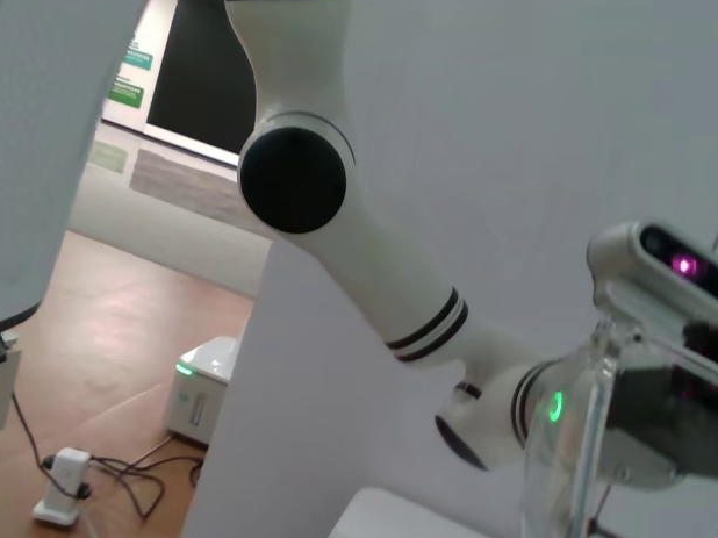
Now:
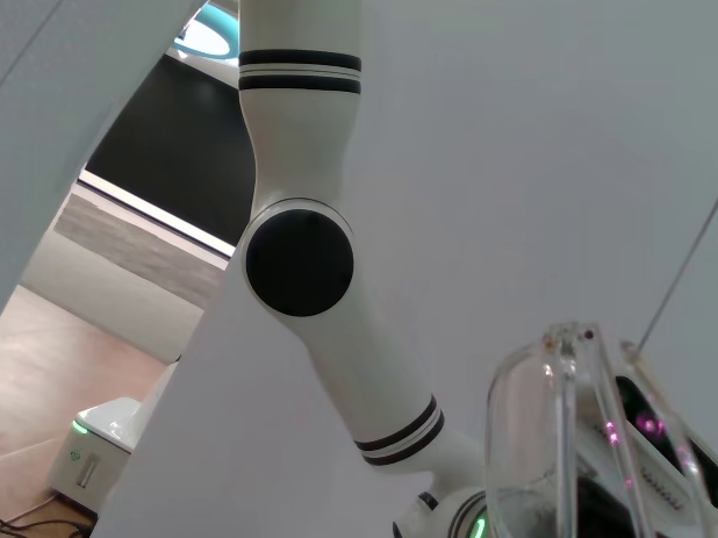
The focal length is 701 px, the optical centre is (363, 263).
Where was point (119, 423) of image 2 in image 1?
[219, 361]
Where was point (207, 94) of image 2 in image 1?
hidden
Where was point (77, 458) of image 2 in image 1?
[186, 398]
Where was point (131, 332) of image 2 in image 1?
[217, 275]
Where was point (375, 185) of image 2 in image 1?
[423, 92]
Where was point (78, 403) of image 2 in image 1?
[179, 348]
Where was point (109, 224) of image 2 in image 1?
[179, 174]
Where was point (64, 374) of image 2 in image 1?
[162, 322]
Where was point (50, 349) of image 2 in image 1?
[145, 300]
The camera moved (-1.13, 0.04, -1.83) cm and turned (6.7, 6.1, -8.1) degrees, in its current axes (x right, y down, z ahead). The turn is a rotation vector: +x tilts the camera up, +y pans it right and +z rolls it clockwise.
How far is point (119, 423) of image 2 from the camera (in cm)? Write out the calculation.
In image 1: (219, 361)
Lens distortion: small
With the camera's turn undone = (219, 361) rotated by (-6.7, -6.1, 8.1) degrees = (116, 422)
Shift in x = 116 - 119 = -3 px, too small to triangulate
Estimated depth ≈ 209.3 cm
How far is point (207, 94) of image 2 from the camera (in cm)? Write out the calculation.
In image 1: hidden, so can't triangulate
Estimated depth ≈ 442.1 cm
